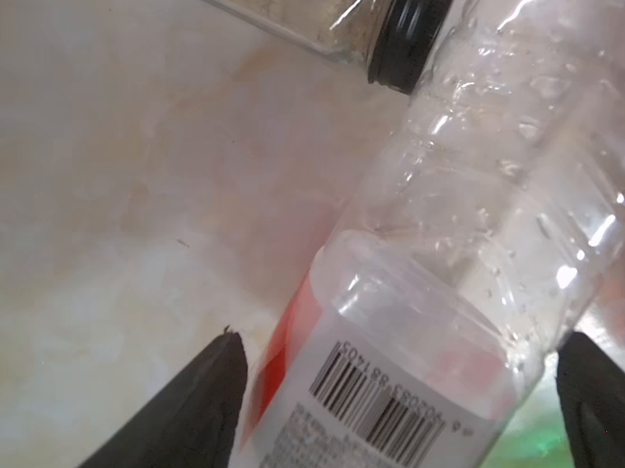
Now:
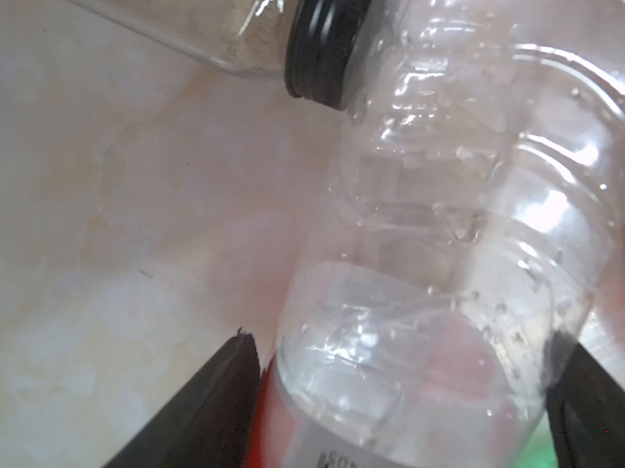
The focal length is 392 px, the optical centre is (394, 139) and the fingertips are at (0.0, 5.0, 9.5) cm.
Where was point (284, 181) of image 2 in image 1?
[324, 161]
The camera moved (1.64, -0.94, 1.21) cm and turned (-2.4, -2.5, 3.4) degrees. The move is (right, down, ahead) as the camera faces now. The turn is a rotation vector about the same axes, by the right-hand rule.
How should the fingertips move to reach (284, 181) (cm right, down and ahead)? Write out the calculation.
In image 1: (324, 161)
Lens distortion: small
Corrected for the turn = (324, 161) rotated by (2.4, 2.5, -3.4) degrees = (343, 148)
Disparity in x = 343 - 284 = 59 px
Pixels from centre = 343 - 394 = -51 px
Depth = (focal length * move right - pixels from centre * move ahead) / disparity = (392 * 1.64 - (-51) * 1.21) / 59 = (642.88 - (-61.71)) / 59 = 704.59 / 59 = 11.9 cm
Right of the camera = (x - centre x) * depth / focal length = (284 - 394) * 11.9 / 392 = -3.3 cm
Down from the camera = (y - centre y) * depth / focal length = (181 - 139) * 11.9 / 392 = 1.3 cm
From the fingertips = (right, down, depth) - fingertips = (-3.3, 1.3, 11.9) - (0.0, 5.0, 9.5) = (-3.3, -3.7, 2.4) cm
Between the fingers? no
